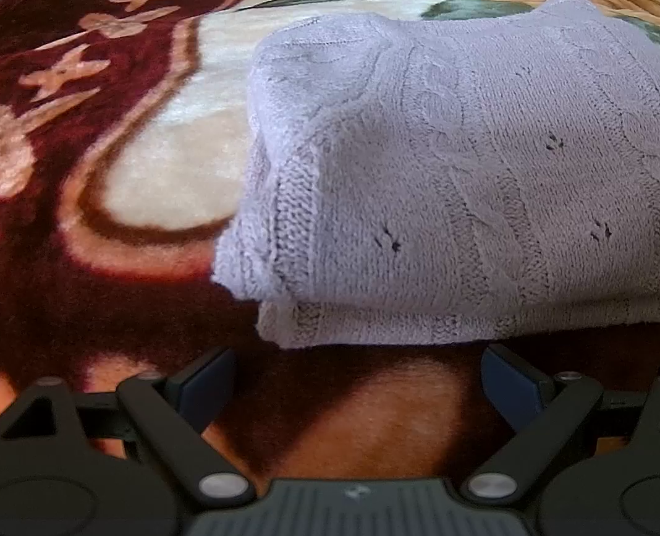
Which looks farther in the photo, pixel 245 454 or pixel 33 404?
pixel 245 454

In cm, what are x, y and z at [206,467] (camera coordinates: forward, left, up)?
(6.8, 2.0, -3.3)

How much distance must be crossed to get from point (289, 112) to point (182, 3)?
48.6cm

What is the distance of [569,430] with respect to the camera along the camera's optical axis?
0.235 ft

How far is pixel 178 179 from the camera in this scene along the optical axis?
0.23 metres

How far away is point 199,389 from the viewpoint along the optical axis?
0.12 m

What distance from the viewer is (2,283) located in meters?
0.19

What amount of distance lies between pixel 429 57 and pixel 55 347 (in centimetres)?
21.2

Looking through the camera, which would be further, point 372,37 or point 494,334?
point 372,37

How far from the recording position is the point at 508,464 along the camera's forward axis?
65mm

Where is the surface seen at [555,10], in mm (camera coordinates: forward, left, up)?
(233, -141, 163)

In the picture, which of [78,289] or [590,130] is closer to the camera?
[590,130]

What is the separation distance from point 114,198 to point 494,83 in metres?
0.20

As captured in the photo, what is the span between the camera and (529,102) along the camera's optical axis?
0.17 m

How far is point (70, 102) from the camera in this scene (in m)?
0.31

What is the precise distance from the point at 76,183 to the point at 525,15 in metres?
0.29

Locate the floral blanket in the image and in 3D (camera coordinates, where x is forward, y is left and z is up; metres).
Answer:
[43,170], at (0.247, 0.183, 0.058)

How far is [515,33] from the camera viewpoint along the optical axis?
211 mm

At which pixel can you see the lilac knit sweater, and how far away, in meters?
(494, 170), 0.152 meters
